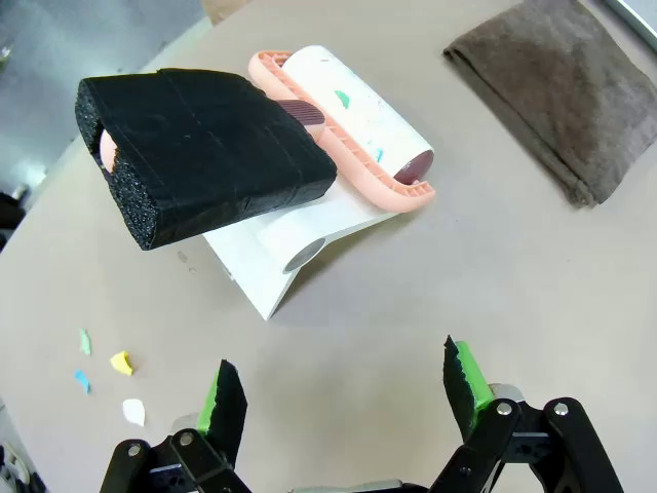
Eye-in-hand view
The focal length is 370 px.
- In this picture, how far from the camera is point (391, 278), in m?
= 0.237
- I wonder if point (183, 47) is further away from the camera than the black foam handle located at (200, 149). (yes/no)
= yes
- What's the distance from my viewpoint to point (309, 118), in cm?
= 16.8
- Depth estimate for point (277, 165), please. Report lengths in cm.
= 13.3
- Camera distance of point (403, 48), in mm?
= 255
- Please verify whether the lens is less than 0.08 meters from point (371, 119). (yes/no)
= no
